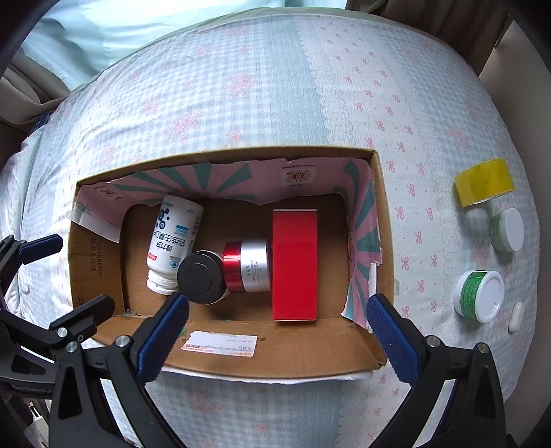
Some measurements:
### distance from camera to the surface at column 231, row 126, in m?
0.246

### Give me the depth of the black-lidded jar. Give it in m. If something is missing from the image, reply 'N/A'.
0.194

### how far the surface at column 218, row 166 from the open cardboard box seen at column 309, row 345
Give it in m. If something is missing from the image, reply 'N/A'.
0.169

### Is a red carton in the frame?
Yep

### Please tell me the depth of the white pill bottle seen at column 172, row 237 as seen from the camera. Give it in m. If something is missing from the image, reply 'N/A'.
0.201

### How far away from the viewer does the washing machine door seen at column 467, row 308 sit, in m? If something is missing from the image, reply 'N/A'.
N/A

